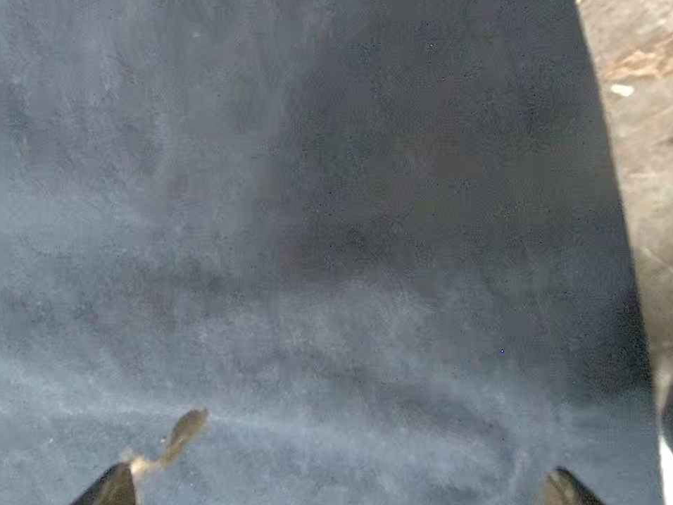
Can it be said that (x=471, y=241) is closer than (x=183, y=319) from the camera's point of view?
Yes

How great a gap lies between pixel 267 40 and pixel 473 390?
102 mm

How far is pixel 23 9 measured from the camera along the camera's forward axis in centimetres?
13.2

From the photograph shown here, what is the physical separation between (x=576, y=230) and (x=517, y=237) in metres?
0.01

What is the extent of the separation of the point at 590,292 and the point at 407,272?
45 millimetres

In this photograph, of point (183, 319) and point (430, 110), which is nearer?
point (430, 110)

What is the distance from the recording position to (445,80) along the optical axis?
112 mm

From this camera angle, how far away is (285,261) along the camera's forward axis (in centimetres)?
13.2

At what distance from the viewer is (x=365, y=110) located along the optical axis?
11.8 centimetres

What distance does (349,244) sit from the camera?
0.416ft

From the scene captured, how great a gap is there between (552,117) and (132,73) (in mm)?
110

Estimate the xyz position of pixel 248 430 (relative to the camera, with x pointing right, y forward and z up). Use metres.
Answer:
(-0.026, 0.146, -0.049)

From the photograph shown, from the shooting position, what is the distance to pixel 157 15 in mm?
123

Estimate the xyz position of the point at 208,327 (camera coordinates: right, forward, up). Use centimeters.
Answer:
(-3.7, 14.1, -2.0)

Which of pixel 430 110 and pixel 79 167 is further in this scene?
pixel 79 167

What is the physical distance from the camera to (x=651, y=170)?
106 millimetres

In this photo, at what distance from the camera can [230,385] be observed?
144mm

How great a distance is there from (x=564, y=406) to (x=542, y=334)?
0.02 meters

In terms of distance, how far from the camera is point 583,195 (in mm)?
111

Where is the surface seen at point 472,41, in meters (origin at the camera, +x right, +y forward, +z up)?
(0.032, 0.109, 0.047)

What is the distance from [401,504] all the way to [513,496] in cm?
3.1
